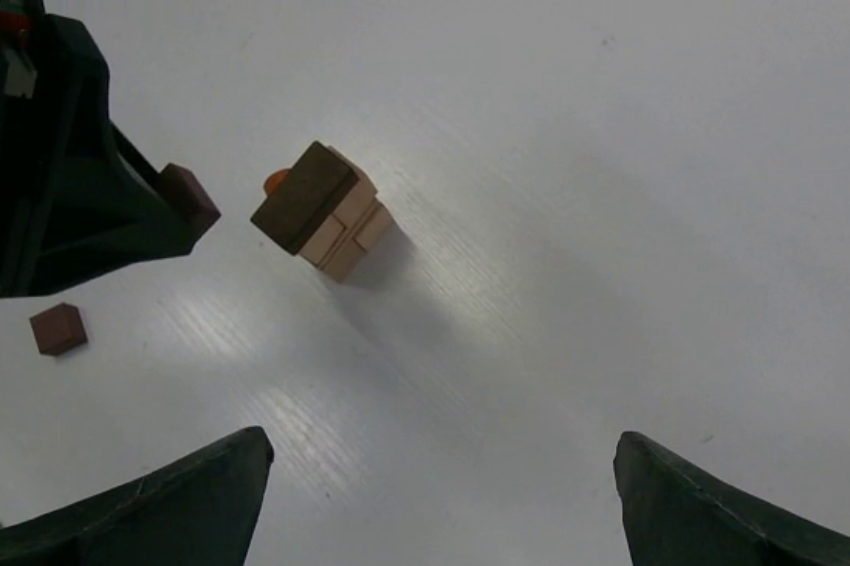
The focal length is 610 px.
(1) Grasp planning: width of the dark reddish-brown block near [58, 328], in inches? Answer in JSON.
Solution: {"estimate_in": 1.3}
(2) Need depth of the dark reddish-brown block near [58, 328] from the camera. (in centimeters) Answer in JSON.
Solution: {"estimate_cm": 44.0}
